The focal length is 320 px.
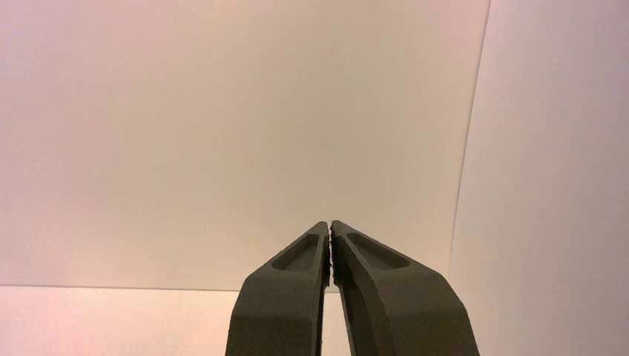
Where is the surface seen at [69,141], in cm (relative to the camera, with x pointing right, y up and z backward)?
(-40.5, 5.8, -51.9)

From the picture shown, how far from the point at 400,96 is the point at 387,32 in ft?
0.319

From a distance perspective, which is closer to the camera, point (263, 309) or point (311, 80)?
point (263, 309)

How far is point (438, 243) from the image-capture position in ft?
1.882

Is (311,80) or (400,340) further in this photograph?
(311,80)

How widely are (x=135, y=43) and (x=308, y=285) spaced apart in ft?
1.739

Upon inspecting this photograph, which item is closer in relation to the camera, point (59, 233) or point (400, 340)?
point (400, 340)

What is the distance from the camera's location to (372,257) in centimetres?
9.8

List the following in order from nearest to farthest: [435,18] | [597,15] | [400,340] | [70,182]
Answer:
[400,340]
[597,15]
[435,18]
[70,182]

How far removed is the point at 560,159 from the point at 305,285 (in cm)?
42.2

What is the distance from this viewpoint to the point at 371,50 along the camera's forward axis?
1.568ft

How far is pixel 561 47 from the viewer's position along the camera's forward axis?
36.9 centimetres

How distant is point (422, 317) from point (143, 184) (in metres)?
0.569

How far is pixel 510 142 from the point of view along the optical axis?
1.435ft

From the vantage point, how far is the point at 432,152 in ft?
1.726

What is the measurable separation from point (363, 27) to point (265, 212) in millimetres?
339

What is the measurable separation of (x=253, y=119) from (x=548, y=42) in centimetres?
41.1

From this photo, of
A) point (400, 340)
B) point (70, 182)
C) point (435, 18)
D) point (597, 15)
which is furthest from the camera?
point (70, 182)

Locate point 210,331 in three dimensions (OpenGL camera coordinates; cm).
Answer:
(-18.7, -28.3, -57.1)

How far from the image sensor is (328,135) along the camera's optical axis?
0.516 m

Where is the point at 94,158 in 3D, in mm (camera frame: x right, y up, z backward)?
(-369, 30, -528)

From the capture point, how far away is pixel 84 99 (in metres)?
0.500

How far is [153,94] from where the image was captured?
1.633 ft
